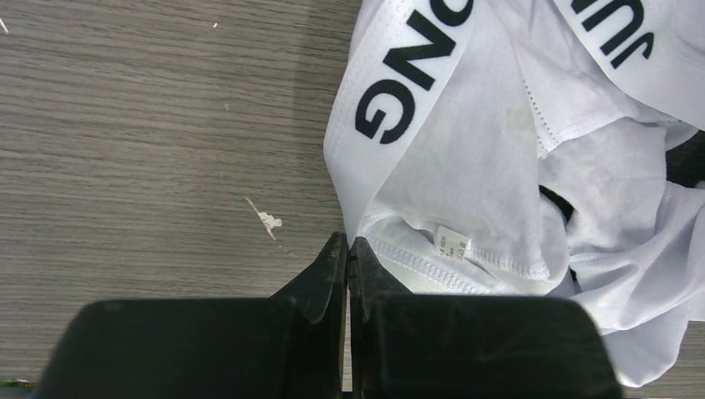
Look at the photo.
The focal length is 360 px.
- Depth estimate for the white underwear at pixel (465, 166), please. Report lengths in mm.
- 138 mm.
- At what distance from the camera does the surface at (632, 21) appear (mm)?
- 137 mm.
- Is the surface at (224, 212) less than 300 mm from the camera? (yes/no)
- Yes.
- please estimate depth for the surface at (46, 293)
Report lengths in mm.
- 166 mm.
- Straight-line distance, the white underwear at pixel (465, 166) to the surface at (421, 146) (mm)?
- 20 mm.
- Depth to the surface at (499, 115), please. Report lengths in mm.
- 134 mm.
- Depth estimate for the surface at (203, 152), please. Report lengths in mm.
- 152 mm.
